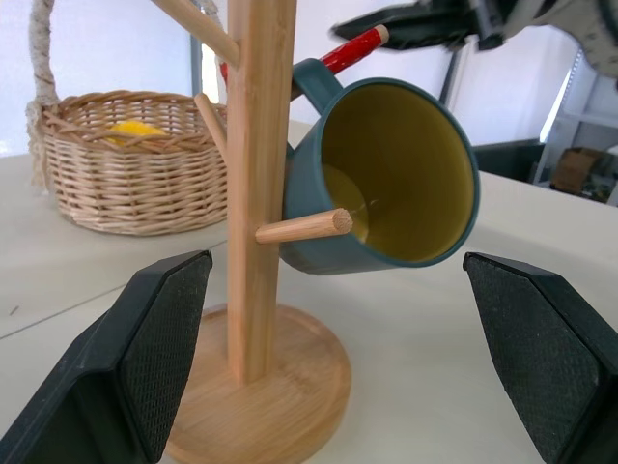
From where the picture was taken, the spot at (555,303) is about seven centimetres away.
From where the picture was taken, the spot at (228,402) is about twenty-one centimetres away.
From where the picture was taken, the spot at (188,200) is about thirty-nine centimetres away.
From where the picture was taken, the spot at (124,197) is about thirty-six centimetres away.
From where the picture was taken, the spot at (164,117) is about fifty centimetres away.
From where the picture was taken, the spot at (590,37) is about twenty-five centimetres away.
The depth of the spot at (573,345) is six centimetres.
